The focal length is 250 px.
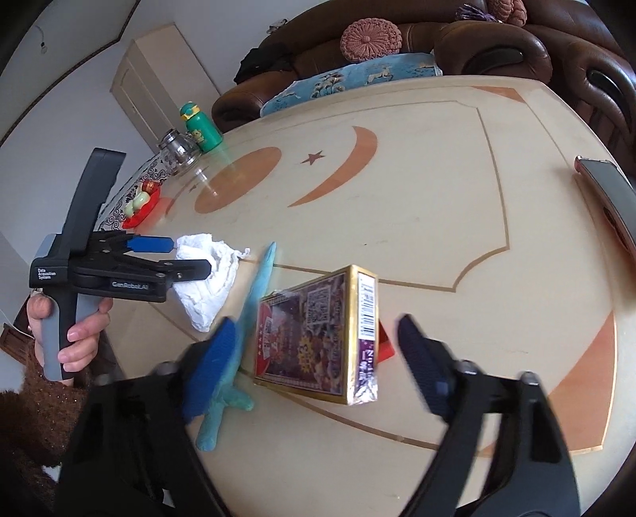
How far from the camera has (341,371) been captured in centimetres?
8.9

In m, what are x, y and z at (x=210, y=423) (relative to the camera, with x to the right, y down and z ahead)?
(-0.080, 0.125, 0.137)

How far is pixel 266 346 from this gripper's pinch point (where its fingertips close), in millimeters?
40

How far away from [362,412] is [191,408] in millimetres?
101

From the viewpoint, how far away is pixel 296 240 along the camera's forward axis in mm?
243

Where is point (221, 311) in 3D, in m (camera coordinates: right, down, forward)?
(-0.095, 0.055, 0.223)

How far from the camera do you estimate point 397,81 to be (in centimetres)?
46.4

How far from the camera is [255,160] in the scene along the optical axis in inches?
17.57

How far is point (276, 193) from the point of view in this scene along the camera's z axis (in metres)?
0.320

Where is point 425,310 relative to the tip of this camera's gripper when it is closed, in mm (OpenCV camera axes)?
(69, -1, 17)

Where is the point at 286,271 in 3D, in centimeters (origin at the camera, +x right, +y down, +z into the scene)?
(-2.9, 1.5, 22.1)

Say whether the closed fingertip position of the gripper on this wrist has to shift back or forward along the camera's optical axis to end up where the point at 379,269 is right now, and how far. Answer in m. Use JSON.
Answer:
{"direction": "forward", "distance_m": 0.052}

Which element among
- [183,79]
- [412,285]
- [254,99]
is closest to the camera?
[412,285]

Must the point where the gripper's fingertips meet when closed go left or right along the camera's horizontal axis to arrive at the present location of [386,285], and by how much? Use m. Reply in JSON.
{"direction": "right", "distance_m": 0.047}

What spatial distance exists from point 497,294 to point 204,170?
0.684 metres

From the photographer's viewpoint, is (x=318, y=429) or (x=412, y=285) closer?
(x=318, y=429)

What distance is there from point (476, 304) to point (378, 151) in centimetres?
22.8

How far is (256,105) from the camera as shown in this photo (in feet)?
3.872

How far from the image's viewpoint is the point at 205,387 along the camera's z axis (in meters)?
0.072

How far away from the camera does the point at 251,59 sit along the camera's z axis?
128.0cm

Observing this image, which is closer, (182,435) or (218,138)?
(182,435)

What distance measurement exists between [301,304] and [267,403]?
87 mm

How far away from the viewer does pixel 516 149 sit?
7.51 inches

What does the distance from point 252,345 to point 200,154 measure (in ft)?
2.564

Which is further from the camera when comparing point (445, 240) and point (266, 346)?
point (445, 240)

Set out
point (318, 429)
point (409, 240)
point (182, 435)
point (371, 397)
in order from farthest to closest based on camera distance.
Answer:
point (409, 240) → point (318, 429) → point (371, 397) → point (182, 435)

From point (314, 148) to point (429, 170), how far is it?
0.664 ft
